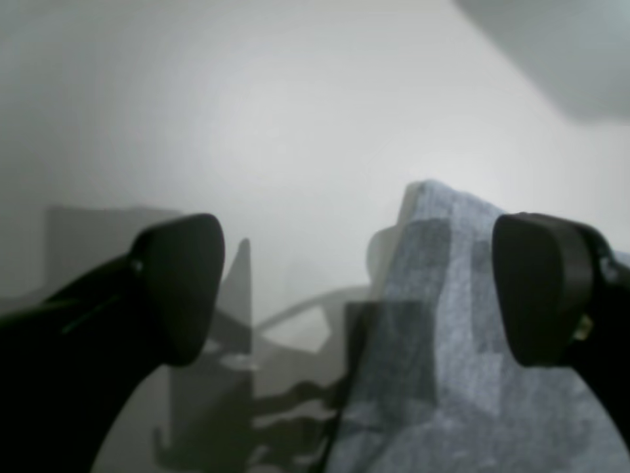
depth reading for the shirt at (434, 367): 14.9 cm
distance camera to the surface at (296, 339): 15.9 cm
the surface at (382, 200) depth from viewpoint: 15.0 cm
the surface at (598, 440) depth estimate: 14.5 cm
estimated depth of the surface at (309, 211): 15.4 cm
the surface at (478, 352) camera range: 14.7 cm
the surface at (390, 305) distance to camera: 15.0 cm
